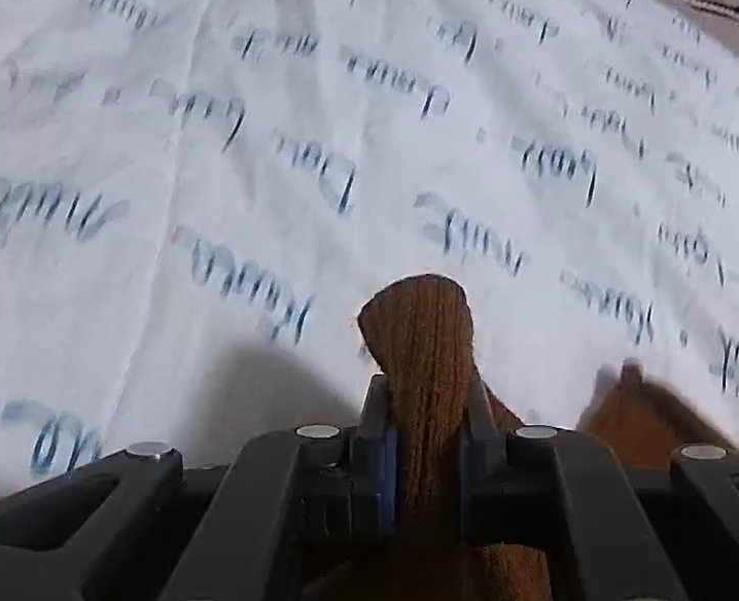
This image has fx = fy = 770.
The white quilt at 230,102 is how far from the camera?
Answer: 0.251 metres
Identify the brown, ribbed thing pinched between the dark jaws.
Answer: It is a piece of soft knitted fabric.
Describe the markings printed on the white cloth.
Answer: Blue cursive-style lettering
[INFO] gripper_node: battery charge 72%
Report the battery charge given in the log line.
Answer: 72%
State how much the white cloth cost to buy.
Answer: Can't tell from the photo
